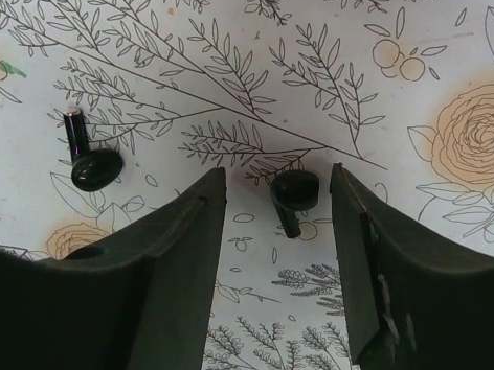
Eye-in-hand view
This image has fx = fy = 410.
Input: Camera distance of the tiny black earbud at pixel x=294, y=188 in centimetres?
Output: 15 centimetres
